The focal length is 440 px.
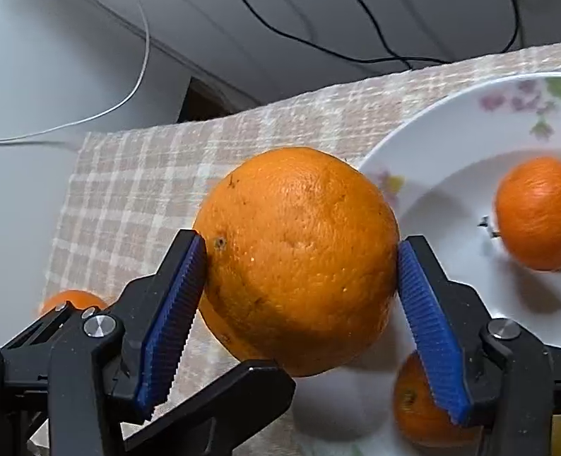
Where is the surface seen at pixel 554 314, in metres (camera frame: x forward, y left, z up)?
(0.132, -0.096, -0.036)

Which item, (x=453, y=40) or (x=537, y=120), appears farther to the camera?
(x=453, y=40)

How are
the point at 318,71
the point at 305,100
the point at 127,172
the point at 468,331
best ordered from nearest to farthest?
1. the point at 468,331
2. the point at 305,100
3. the point at 127,172
4. the point at 318,71

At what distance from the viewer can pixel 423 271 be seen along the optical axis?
10.1cm

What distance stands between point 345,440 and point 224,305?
0.260 ft

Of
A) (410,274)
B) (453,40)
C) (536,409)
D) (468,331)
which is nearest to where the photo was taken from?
(536,409)

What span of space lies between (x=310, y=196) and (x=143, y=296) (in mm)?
51

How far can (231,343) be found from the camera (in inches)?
4.98

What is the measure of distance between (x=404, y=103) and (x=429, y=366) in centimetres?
14.9

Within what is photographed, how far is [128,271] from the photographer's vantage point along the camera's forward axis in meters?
0.328

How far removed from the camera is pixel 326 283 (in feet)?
0.365

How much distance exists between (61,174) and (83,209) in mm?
87

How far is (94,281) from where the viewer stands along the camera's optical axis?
363 mm

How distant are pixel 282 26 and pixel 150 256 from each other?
0.305 meters

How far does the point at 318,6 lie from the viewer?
407mm

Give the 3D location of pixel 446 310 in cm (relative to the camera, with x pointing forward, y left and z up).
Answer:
(8.6, -3.4, -1.8)

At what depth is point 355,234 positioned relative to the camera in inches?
4.48

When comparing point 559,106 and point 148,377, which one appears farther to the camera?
point 559,106

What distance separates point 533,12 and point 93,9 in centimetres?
51.7

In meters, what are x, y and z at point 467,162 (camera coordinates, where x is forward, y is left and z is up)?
(0.152, -0.070, 0.023)

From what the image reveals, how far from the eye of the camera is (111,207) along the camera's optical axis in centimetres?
37.4

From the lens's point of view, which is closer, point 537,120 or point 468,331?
point 468,331

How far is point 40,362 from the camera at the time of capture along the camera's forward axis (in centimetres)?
7.8
